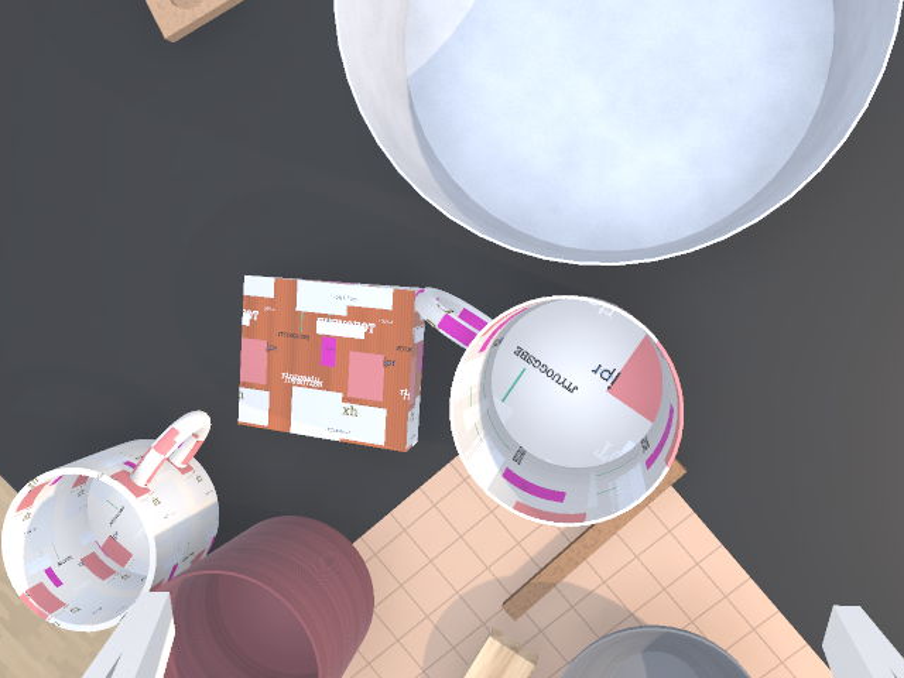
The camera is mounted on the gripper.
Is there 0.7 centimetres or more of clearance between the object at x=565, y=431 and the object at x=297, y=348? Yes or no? yes
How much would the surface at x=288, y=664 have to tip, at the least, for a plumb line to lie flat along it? 89°
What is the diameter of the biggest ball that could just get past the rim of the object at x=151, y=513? 7.4 centimetres
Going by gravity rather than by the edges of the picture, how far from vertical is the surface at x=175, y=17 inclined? 90°
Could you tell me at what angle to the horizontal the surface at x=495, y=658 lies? 0°
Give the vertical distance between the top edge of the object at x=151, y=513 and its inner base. 7.3 centimetres
